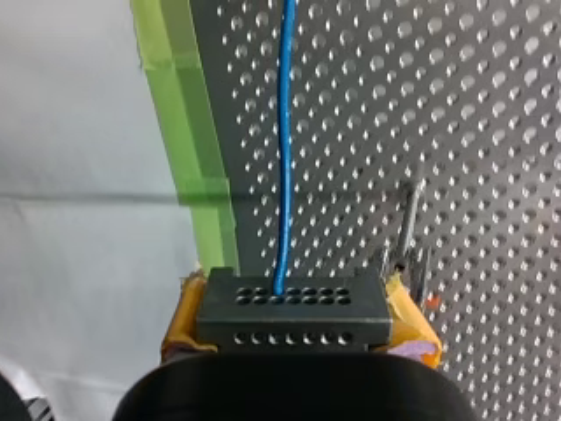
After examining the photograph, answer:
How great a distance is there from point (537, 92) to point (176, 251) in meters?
0.325

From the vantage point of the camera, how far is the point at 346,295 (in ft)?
0.380

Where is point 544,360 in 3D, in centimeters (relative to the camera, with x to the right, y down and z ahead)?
(21.4, 12.2, 42.7)

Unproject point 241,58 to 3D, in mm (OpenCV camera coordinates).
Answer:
(-30, -115, 404)

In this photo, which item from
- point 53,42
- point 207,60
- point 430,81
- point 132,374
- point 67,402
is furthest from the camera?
point 67,402

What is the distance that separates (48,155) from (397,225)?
1.066 ft

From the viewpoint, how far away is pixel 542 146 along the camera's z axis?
1.203 feet

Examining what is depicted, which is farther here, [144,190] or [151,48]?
[144,190]

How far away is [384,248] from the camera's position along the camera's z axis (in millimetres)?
429

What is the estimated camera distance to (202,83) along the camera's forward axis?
16.56 inches

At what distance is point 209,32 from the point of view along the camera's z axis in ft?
1.324

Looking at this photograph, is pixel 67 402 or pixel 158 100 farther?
pixel 67 402

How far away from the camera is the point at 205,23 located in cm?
40.1

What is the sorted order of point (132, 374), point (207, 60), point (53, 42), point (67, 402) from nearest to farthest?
point (207, 60) < point (53, 42) < point (132, 374) < point (67, 402)

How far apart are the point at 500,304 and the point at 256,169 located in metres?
0.225

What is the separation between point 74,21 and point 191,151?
0.456ft

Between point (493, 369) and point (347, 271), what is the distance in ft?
0.485

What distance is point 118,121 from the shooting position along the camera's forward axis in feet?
1.504

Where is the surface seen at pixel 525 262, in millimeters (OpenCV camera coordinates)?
(188, 40, 406)

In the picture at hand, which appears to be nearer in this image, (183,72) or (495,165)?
(495,165)

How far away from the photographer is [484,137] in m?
0.374

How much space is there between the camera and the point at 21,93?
479 millimetres

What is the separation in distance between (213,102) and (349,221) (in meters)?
0.146
